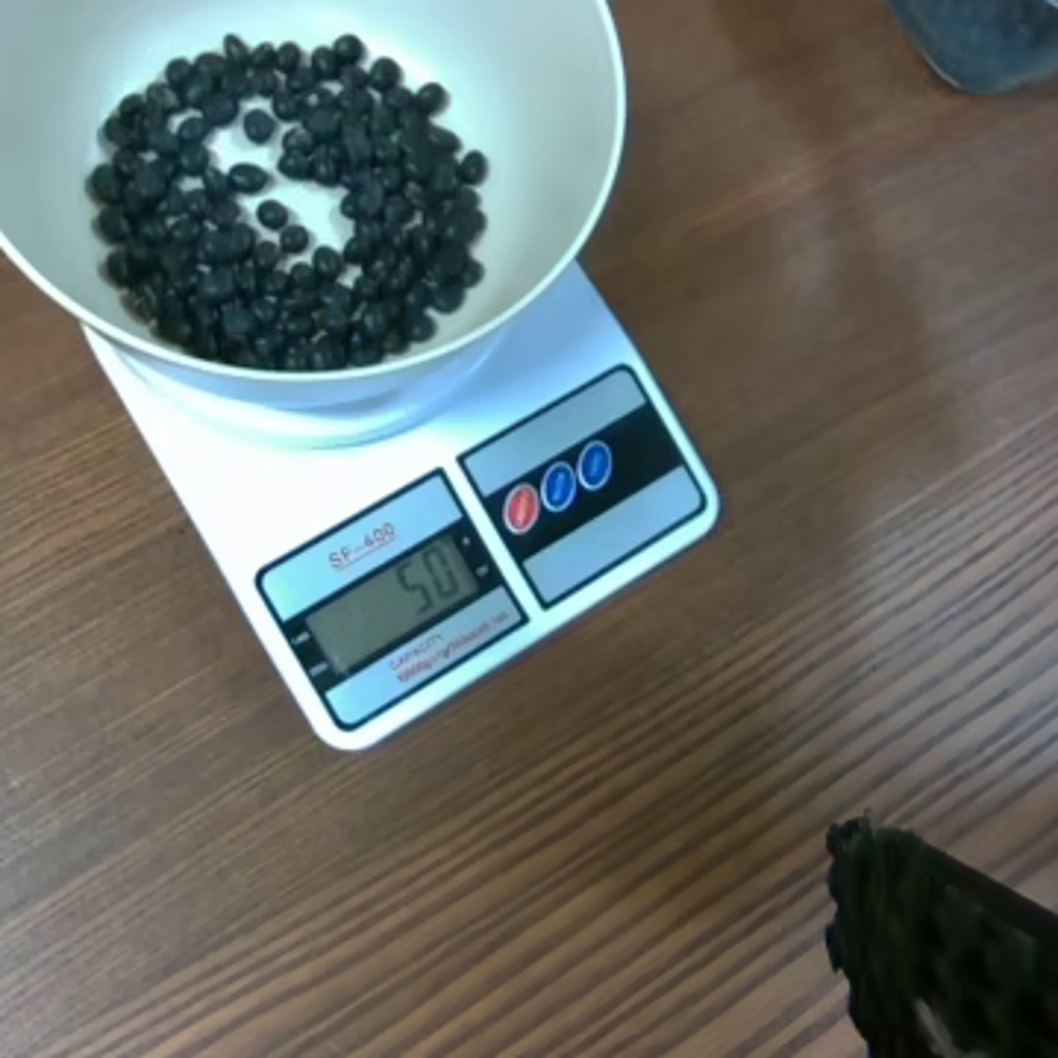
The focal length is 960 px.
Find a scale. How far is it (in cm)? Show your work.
Location: (427, 524)
Endpoints: (210, 549), (613, 317)
Span in pixels = √((613 - 210)² + (549 - 317)²) = 465 px
Actual span ≈ 15.0 cm
Depth = focal length · actual span / span in pixels = 960 · 15.0 / 465 = 31.0 cm
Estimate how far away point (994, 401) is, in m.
0.35
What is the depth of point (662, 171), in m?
0.36
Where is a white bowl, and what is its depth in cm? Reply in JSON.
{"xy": [36, 60], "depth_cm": 25.5}
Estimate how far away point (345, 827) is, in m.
0.29
